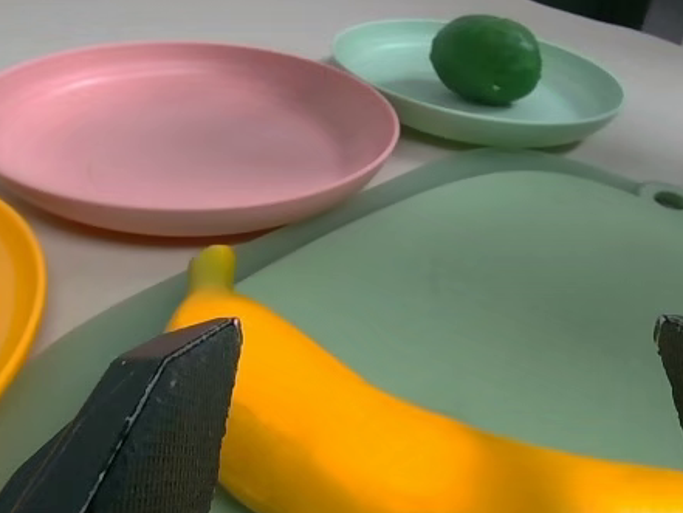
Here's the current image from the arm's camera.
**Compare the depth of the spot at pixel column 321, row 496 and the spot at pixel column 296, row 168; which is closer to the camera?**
The closer one is the spot at pixel column 321, row 496.

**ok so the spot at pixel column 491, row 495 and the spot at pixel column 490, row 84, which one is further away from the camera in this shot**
The spot at pixel column 490, row 84, I'd say.

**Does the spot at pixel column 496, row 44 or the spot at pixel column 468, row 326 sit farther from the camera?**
The spot at pixel column 496, row 44 is the farther one.

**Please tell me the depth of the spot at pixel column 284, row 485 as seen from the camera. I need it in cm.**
That's 13.5 cm.

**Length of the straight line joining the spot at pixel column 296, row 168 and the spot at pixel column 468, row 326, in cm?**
Around 13.2 cm, point to point.

